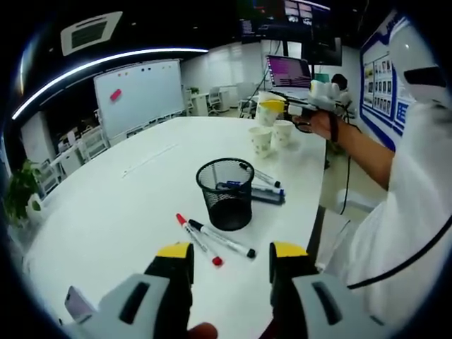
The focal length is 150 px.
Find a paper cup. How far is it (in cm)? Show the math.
Pixel: (261, 146)
Endpoints: (251, 142), (270, 142)
Size in pixels = 270 − 251 = 19 px
Physical size ≈ 5.6 cm
Depth = focal length × physical size ÷ size in pixels = 150 × 5.6 ÷ 19 = 44.2 cm
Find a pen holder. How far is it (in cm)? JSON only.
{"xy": [228, 204], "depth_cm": 21.3}
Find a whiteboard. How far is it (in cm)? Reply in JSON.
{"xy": [150, 86], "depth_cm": 108.4}
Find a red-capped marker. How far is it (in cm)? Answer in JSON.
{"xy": [217, 260], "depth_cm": 19.2}
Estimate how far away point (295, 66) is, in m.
0.727
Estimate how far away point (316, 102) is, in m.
0.284
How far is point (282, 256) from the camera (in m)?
0.083
